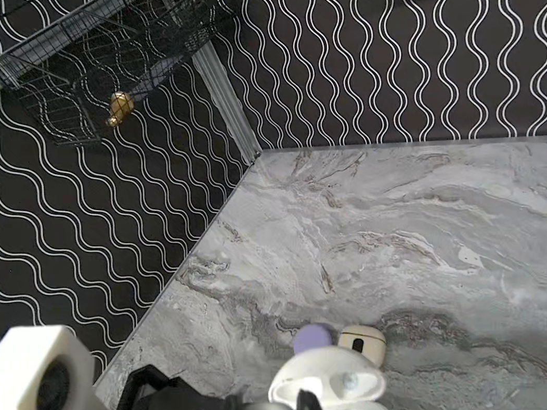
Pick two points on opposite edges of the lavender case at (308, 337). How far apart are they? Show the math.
Actual size ≈ 5.3 cm
Edge pixels: (292, 342), (334, 331)
Apparent size = sqrt((334 - 292)^2 + (342 - 331)^2) = 43 px
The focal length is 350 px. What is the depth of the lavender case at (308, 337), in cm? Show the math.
Distance from the camera = focal length * actual size / apparent size = 350 * 5.3 / 43 = 43.1 cm
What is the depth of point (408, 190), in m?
0.561
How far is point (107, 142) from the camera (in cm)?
60.6
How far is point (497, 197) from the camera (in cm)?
48.5
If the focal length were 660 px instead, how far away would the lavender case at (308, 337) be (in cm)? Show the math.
Distance from the camera = focal length * actual size / apparent size = 660 * 5.3 / 43 = 81.3 cm
